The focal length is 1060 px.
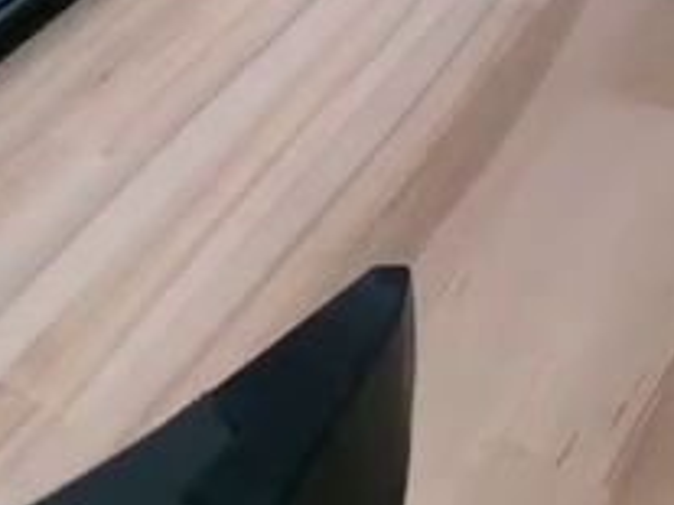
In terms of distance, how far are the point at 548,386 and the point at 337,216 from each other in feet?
0.40

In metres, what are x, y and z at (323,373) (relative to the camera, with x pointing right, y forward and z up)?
(-0.001, 0.082, -0.009)

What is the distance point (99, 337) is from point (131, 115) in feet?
0.43

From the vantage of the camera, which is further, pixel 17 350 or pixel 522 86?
pixel 522 86

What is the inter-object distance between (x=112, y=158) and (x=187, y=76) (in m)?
0.06

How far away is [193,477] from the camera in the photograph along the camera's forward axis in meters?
0.07

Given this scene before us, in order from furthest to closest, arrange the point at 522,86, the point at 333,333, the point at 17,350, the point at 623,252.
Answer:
the point at 522,86 > the point at 17,350 > the point at 623,252 > the point at 333,333

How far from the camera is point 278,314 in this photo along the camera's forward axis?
0.42 metres

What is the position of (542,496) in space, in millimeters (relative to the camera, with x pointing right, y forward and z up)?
(67, 344, -78)

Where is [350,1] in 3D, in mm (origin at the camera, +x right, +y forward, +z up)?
(8, 543, 130)

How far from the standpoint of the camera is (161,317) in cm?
42.9

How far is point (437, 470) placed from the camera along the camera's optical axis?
35.8 centimetres

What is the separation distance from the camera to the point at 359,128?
1.567 ft

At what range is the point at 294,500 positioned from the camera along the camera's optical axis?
0.07m

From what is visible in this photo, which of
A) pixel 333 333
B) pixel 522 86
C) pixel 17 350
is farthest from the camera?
pixel 522 86

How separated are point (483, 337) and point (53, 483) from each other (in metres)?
0.16

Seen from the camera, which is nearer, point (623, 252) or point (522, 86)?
point (623, 252)

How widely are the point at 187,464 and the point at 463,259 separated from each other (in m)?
0.35

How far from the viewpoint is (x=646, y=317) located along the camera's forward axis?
37.8 centimetres

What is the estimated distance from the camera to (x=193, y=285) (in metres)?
0.44

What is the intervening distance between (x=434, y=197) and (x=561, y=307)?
8.0 centimetres

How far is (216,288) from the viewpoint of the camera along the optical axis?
0.43 meters

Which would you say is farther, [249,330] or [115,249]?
[115,249]
